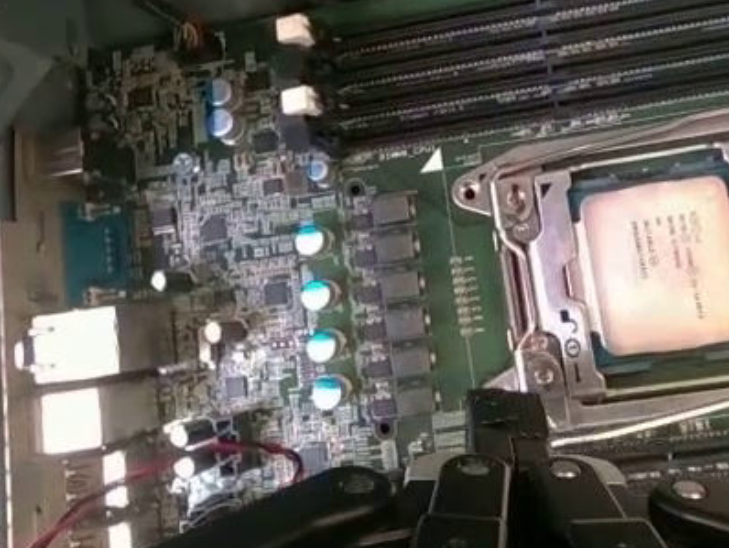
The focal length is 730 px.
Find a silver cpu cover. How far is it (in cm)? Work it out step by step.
Pixel: (660, 266)
Endpoints: (641, 127), (698, 415)
Size in pixels = sqrt((698 - 641)^2 + (415 - 127)^2) = 294 px
Real size ≈ 7.6 cm
Distance = focal length * real size / size in pixels = 730 * 7.6 / 294 = 18.9 cm
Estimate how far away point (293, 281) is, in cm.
20.4
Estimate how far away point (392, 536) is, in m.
0.104
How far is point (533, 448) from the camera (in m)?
0.137
